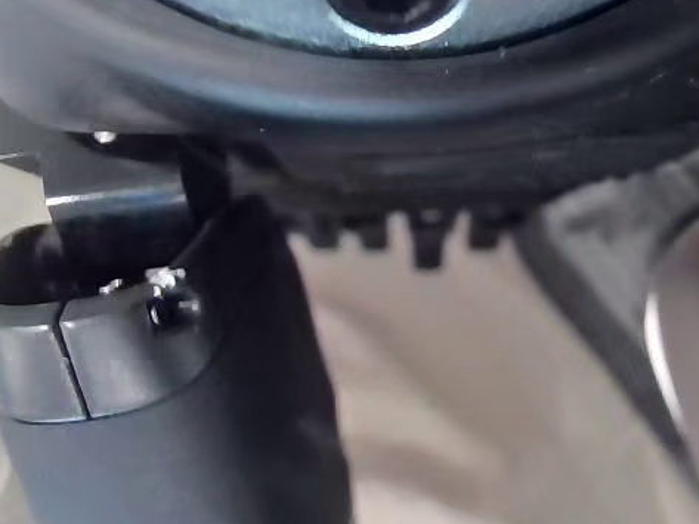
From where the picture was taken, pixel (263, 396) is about 2.4 in away.
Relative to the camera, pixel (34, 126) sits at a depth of 2.5 in.
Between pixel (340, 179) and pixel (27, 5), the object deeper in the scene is pixel (340, 179).
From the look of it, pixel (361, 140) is 2.2 in from the camera.
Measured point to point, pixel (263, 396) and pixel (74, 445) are 0.9 in apart.
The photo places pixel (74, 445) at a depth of 2.1 in.
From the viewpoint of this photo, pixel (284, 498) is 2.4 in away.
